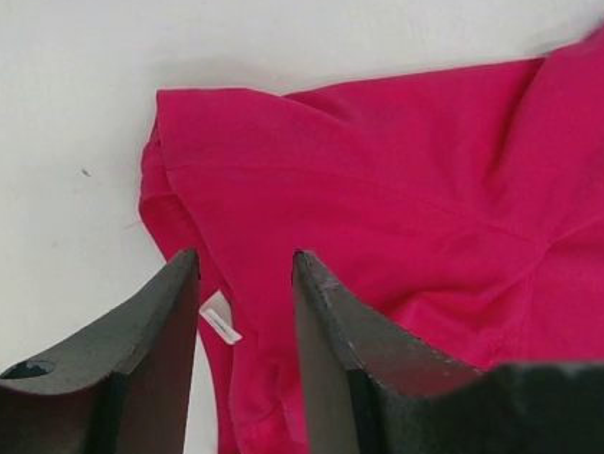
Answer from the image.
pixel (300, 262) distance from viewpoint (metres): 0.133
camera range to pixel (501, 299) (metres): 0.320
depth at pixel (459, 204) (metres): 0.310
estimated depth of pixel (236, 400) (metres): 0.327
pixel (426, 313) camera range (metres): 0.317
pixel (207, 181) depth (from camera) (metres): 0.314
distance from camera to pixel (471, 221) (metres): 0.312
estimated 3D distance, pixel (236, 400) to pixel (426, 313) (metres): 0.120
